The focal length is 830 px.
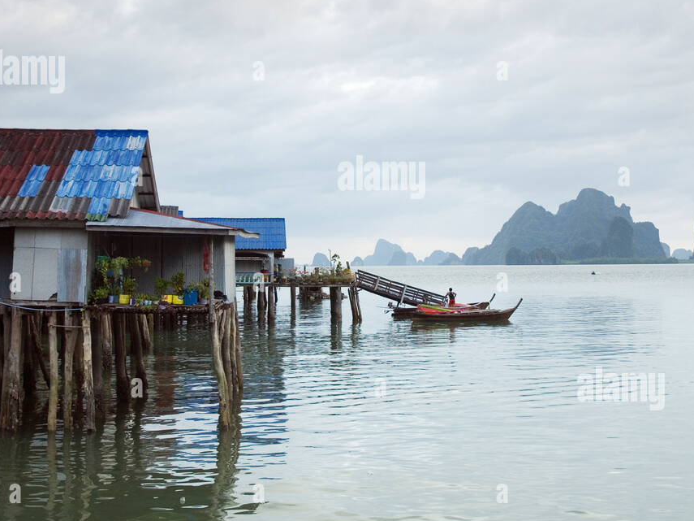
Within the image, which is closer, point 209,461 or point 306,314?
point 209,461

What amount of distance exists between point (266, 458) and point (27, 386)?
8598mm

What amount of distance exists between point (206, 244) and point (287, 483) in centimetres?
970

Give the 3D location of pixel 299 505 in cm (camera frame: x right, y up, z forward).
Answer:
(-79, -406, 1404)

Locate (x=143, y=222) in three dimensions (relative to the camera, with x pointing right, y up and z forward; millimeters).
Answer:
(-5060, 958, 20740)

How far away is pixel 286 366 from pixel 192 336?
38.3 ft

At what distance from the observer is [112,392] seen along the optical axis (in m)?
25.1

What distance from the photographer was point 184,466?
16.4 m

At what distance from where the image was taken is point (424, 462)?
16.8 m

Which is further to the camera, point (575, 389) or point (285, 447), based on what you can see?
point (575, 389)

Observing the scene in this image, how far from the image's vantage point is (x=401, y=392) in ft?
83.3

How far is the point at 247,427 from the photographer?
2010 cm

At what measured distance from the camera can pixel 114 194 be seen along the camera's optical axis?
21426 millimetres

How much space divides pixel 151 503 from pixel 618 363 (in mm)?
22650

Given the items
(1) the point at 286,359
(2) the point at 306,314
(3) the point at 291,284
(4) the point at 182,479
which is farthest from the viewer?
(2) the point at 306,314

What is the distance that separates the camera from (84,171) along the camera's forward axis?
2261cm

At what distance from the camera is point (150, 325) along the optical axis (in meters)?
37.8

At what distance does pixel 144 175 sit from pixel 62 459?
11185 mm

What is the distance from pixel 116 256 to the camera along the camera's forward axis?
911 inches

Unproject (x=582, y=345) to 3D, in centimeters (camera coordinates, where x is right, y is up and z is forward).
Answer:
(1124, -407, 3928)

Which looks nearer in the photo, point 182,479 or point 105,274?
point 182,479

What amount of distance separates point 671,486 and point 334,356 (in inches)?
862

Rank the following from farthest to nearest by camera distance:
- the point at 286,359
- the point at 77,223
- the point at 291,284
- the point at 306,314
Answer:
1. the point at 306,314
2. the point at 291,284
3. the point at 286,359
4. the point at 77,223
